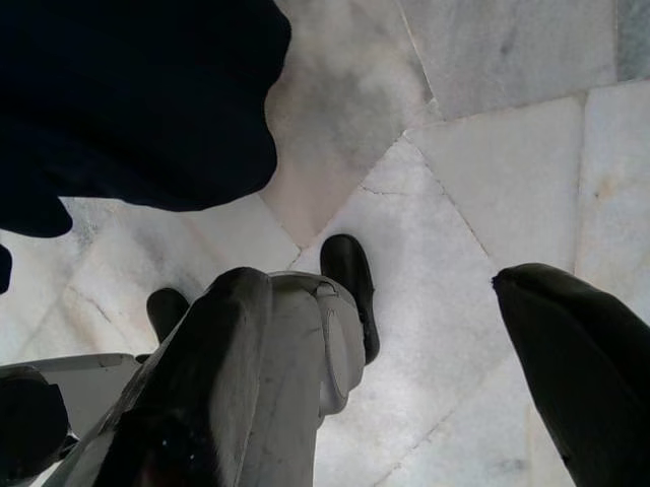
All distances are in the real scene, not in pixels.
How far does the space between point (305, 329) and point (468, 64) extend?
0.524 meters

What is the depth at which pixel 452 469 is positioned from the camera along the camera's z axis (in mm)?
628

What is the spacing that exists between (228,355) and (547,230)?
0.616 m

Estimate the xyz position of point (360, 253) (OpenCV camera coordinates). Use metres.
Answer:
(0.050, 0.019, 0.608)

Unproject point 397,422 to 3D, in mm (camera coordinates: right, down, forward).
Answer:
(111, 284, 637)

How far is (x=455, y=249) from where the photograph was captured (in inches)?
23.70

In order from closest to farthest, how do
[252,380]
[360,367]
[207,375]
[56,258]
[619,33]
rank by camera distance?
[207,375], [252,380], [360,367], [619,33], [56,258]

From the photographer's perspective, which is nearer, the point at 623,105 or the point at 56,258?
the point at 623,105

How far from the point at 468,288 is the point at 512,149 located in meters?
0.210

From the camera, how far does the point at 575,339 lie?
0.070 meters

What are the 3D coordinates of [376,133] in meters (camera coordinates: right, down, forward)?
(0.074, -0.159, 0.609)

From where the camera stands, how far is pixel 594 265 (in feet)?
1.898

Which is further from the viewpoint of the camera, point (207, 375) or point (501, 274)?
point (501, 274)

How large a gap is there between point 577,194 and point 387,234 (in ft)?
0.893

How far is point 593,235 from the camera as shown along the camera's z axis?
57.6cm

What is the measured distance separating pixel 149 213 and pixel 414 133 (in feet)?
1.448

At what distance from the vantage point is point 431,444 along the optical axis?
2.068ft

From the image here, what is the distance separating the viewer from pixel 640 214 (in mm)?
565

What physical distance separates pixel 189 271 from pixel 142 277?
0.086m

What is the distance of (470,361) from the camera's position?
0.610m

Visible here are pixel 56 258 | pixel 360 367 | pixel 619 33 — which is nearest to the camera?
pixel 360 367

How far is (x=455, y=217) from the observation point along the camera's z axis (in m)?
0.599

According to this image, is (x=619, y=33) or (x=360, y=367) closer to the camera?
(x=360, y=367)
